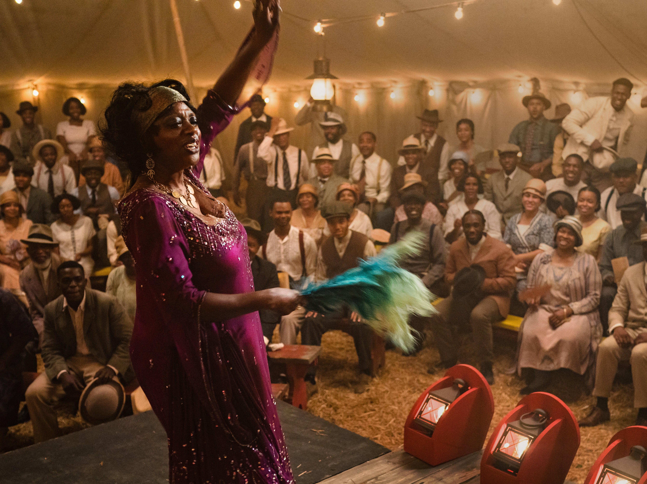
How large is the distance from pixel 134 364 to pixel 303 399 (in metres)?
3.37

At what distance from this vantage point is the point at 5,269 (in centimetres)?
566

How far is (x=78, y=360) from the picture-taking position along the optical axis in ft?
16.0

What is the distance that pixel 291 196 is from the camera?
6242mm

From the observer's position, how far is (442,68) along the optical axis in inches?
219

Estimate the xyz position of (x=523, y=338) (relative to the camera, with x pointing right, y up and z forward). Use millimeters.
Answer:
(1755, -845, 5051)

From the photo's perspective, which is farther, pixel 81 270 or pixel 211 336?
pixel 81 270

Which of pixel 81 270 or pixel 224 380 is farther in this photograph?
pixel 81 270

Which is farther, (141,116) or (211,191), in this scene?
(211,191)

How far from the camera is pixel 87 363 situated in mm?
4875

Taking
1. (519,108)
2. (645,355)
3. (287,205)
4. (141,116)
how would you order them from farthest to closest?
(287,205)
(519,108)
(645,355)
(141,116)

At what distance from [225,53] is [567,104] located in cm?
352

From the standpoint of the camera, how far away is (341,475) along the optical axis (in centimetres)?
300

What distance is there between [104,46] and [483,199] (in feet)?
13.6

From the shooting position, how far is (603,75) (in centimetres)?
473

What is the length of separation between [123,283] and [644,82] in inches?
188

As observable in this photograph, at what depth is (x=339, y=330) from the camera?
6230 millimetres

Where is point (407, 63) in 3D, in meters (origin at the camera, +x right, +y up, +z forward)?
(0.84, 1.78, 5.73)

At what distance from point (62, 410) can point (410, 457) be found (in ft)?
11.3

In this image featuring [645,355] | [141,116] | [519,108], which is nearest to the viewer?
[141,116]

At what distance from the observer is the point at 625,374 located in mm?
4543

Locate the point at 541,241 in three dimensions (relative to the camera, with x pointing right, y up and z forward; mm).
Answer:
(1904, 7, 5012)

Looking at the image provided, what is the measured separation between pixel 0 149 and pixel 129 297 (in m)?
2.09
